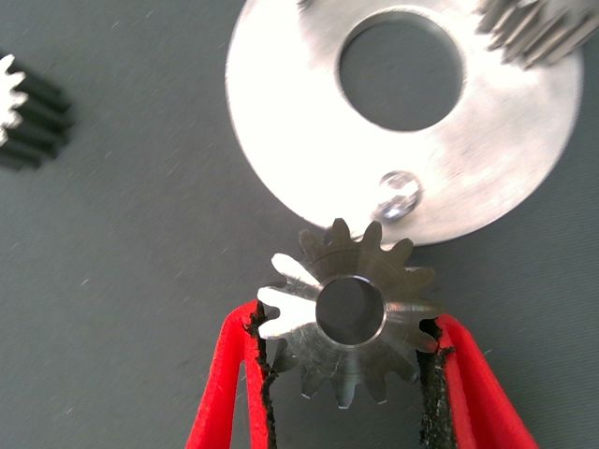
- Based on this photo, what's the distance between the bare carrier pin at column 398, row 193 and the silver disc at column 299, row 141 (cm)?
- Approx. 4.2 centimeters
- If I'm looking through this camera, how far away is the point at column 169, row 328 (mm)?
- Approx. 141 millimeters
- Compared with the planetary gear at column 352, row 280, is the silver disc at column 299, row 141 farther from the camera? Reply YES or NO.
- YES
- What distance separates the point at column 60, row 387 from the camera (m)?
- Approx. 0.142 meters
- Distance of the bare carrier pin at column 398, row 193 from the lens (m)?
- Approx. 0.135 meters
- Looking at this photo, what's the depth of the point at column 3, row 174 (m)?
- Approx. 0.148 meters
